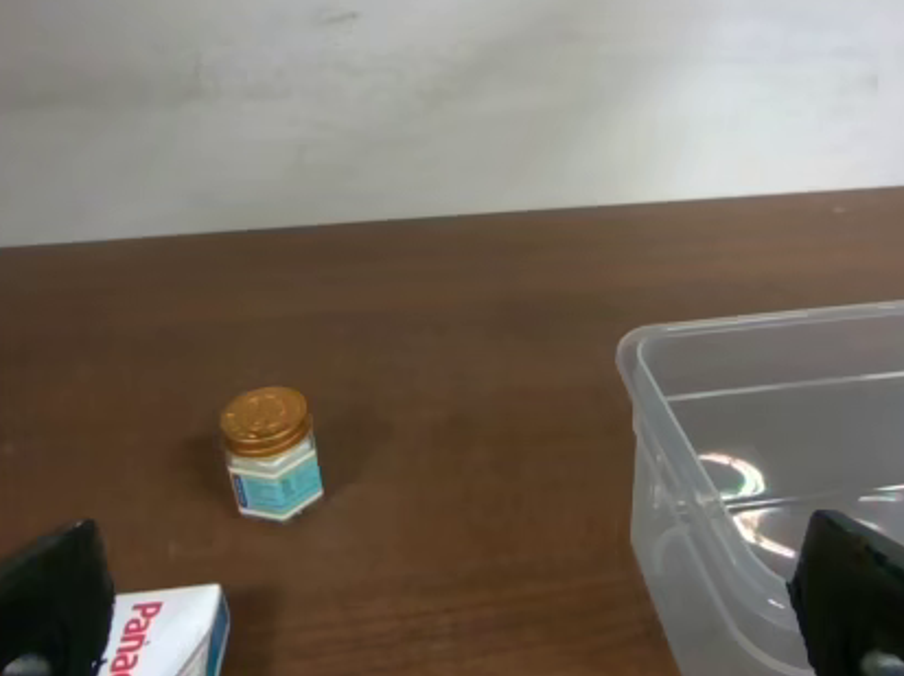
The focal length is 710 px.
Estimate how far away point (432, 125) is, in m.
0.59
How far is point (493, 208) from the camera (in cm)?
63.2
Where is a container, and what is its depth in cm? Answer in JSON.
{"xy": [265, 418], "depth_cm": 30.9}
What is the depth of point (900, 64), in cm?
60.1
